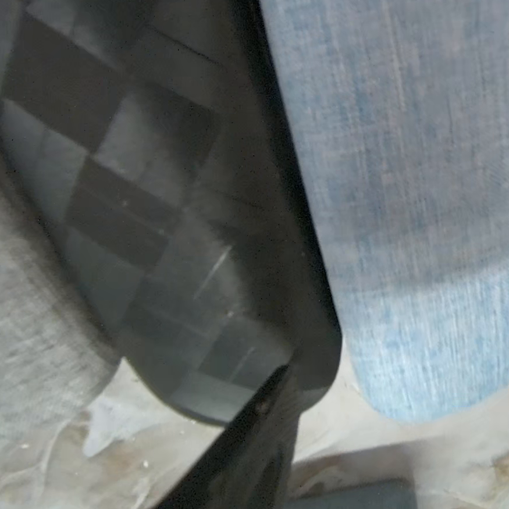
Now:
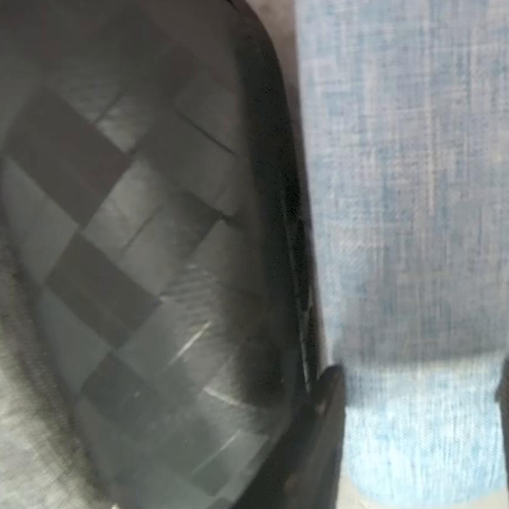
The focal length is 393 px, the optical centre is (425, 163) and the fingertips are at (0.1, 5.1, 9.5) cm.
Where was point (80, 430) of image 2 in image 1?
[70, 262]
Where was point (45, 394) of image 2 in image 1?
[20, 208]
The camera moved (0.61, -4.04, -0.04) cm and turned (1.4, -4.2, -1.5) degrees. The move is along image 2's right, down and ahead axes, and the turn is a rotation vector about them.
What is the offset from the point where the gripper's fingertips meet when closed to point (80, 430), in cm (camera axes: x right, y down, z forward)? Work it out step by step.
Match in image 1: (70, 262)
Lens distortion: small
Without the rotation = (70, 262) rotated by (-1.4, 4.2, 1.5) degrees = (115, 258)
Shift in y = 258 - 430 = -172 px
Pixels from centre = 258 - 163 = 95 px
Depth = (focal length * move down - pixels from centre * move ahead) / shift = (393 * (-4.04) - 95 * (-0.04)) / (-172) = (-1587.72 - (-3.8)) / (-172) = -1583.92 / (-172) = 9.2 cm
Right of the camera ≈ -8.1 cm
Down from the camera ≈ 5.9 cm
Offset = (right, down, depth) - fingertips = (-8.1, 5.9, 9.2) - (0.1, 5.1, 9.5) = (-8.2, 0.8, -0.3) cm
Is that point where the fingertips would close? no
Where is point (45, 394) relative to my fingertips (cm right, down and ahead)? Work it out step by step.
Match in image 1: (20, 208)
Lens distortion: small
Without the rotation = (20, 208) rotated by (-1.4, 4.2, 1.5) degrees = (73, 205)
Shift in y = 205 - 394 = -189 px
Pixels from centre = 205 - 163 = 42 px
Depth = (focal length * move down - pixels from centre * move ahead) / shift = (393 * (-4.04) - 42 * (-0.04)) / (-189) = (-1587.72 - (-1.68)) / (-189) = -1586.04 / (-189) = 8.4 cm
Right of the camera ≈ -8.2 cm
Down from the camera ≈ 4.6 cm
Offset = (right, down, depth) - fingertips = (-8.2, 4.6, 8.4) - (0.1, 5.1, 9.5) = (-8.3, -0.5, -1.1) cm
Is that point where the fingertips would close? no
